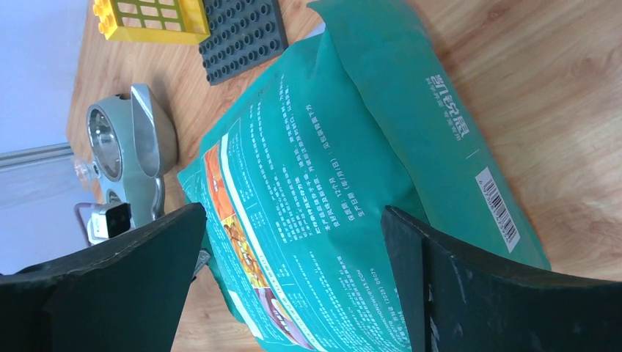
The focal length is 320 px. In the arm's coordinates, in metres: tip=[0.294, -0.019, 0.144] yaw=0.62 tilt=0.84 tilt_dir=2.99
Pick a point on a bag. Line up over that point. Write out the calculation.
Bag: pixel (346, 138)
Where the gripper would land: (324, 196)
Gap right in the picture ≈ 0.010 m
Gap up in the picture ≈ 0.032 m
Picture right, in the arm's axes = (cos(yaw), sin(yaw)) = (cos(0.62), sin(0.62)) = (0.814, 0.581)
Picture up, in the arm's axes = (-sin(yaw), cos(yaw)) = (-0.581, 0.814)
Move = gap right · picture right + gap up · picture up = 0.010 · (0.814, 0.581) + 0.032 · (-0.581, 0.814) = (-0.010, 0.032) m
New position = tip + move = (0.294, -0.019) + (-0.010, 0.032) = (0.284, 0.013) m
Distance to move = √((-0.010)² + 0.032²) = 0.034 m
Lined up already (within 0.02 m)? 0.034 ≥ 0.02, so no
